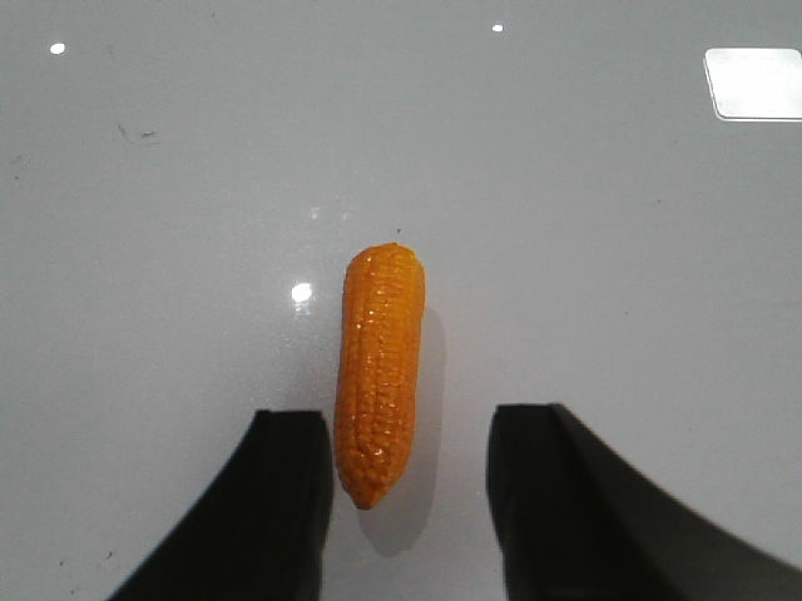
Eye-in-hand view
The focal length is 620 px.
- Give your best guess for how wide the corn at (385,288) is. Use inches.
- I'd put it at 1.5in.
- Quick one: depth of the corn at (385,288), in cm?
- 31.6cm or so.
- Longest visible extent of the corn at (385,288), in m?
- It measures roughly 0.134m.
